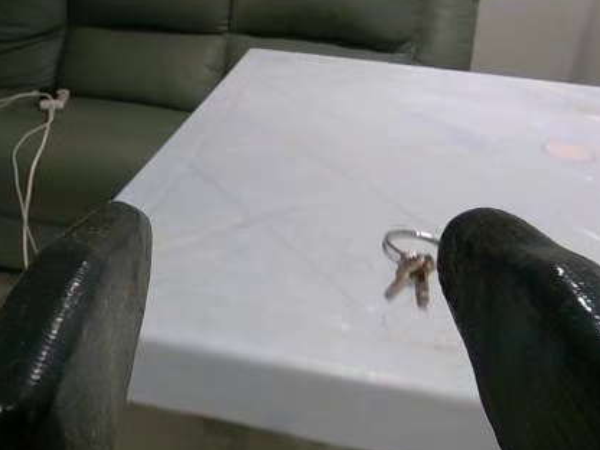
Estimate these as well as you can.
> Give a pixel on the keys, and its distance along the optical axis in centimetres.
(410, 260), 35 centimeters
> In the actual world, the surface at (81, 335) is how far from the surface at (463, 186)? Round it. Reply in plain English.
That's roughly 44 centimeters.
